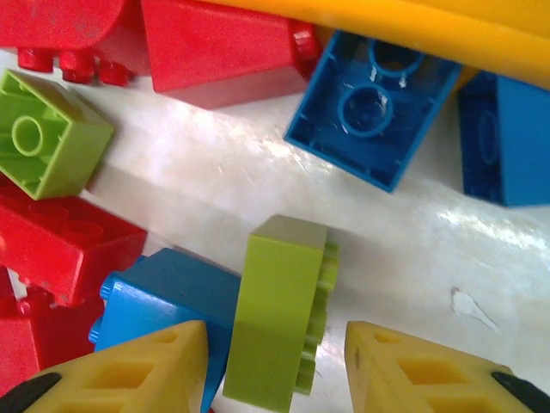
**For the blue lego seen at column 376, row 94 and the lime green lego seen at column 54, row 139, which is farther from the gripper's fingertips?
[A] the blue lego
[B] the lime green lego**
B

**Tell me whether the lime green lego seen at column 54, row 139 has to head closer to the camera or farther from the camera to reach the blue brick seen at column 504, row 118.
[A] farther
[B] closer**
B

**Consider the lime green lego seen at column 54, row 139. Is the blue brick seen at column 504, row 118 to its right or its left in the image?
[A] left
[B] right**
B

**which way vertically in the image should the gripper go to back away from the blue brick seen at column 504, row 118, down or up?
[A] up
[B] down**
B

